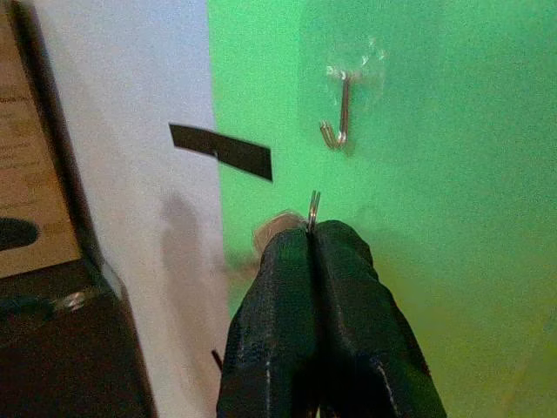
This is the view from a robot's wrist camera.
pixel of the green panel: x=452, y=173
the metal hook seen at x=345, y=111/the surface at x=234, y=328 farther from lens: metal hook seen at x=345, y=111
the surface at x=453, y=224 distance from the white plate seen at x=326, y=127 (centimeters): not visible
